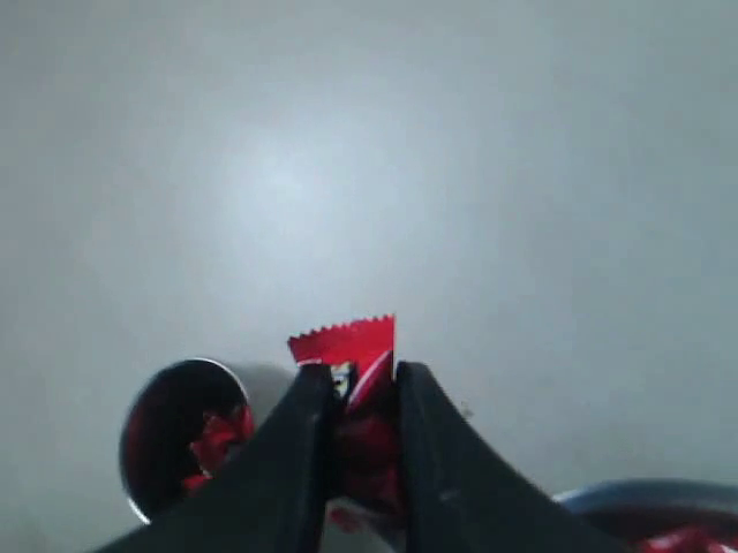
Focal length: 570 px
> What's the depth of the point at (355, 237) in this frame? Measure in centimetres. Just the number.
31.3
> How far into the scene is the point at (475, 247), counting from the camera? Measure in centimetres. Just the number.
28.5
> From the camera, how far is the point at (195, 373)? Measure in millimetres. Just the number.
252
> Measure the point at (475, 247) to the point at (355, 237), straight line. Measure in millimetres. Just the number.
67
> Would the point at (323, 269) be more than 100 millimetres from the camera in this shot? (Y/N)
Y.
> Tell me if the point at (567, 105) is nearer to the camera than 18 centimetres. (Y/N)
N.
